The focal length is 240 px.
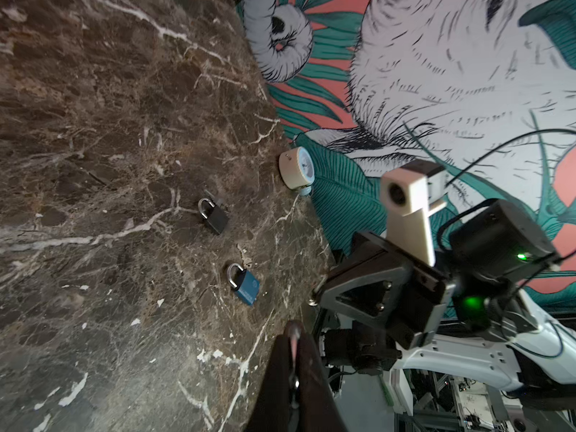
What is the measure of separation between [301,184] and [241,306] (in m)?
0.29

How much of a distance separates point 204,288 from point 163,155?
0.544ft

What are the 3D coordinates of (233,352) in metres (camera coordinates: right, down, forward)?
(-0.072, 0.171, 0.331)

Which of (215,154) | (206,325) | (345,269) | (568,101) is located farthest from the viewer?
(568,101)

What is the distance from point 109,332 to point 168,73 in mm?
314

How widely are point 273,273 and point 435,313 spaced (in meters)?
0.29

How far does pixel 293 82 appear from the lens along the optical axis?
0.65 m

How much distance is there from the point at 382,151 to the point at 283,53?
35.6 cm

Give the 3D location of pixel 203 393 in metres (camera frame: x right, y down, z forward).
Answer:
(-0.096, 0.188, 0.283)

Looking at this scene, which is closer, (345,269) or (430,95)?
(345,269)

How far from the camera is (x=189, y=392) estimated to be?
0.884 feet

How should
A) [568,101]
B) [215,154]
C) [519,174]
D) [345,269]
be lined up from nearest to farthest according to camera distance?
[345,269] < [215,154] < [568,101] < [519,174]

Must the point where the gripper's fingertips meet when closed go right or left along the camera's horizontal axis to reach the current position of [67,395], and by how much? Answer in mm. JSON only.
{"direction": "left", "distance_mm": 168}

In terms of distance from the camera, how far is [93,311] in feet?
0.71

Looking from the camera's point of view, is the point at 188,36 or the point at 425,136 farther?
the point at 425,136

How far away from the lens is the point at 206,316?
307 millimetres

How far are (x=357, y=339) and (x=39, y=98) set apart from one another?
518mm

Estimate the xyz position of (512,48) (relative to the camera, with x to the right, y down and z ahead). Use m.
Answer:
(0.442, -0.307, 0.458)

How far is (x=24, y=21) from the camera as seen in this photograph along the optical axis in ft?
0.71

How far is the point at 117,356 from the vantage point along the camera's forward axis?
223 mm

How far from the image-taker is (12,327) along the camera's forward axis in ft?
0.58

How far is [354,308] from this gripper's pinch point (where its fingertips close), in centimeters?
13.4

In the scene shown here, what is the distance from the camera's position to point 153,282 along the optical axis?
0.26 m

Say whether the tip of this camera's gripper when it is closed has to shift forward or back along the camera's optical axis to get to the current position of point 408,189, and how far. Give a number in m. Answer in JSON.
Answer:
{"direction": "forward", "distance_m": 0.095}

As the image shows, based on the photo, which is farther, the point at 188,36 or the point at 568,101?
the point at 568,101

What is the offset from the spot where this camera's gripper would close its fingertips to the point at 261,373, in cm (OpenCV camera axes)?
(-4.0, 16.8, 26.8)

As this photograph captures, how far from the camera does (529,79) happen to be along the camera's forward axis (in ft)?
1.52
